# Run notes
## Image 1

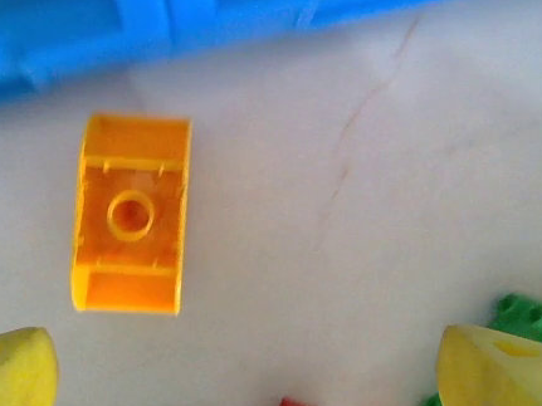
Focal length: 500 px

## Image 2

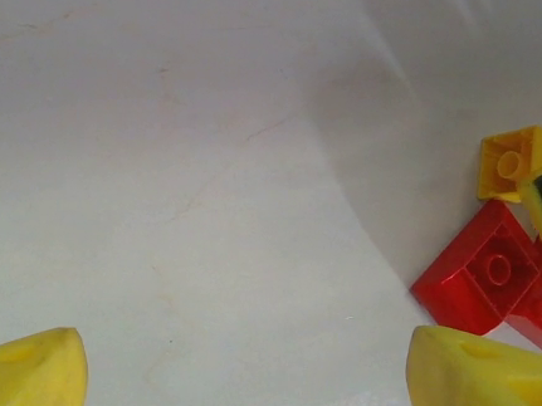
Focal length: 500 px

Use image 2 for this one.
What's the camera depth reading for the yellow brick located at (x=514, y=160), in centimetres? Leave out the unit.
23.4
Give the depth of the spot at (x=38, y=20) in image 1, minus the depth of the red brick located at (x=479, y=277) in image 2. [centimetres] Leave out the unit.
-10.2
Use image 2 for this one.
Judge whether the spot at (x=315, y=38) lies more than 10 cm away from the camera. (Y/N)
Y
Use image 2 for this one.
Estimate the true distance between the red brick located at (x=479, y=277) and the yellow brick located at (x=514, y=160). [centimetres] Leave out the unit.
5.8
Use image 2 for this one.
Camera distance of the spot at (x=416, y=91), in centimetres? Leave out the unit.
24.1
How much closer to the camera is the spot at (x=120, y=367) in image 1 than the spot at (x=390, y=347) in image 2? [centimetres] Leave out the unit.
4.3
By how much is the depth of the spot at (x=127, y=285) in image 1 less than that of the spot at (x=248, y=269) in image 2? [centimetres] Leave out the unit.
5.6
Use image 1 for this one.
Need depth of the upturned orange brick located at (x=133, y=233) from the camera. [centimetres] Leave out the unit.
14.1
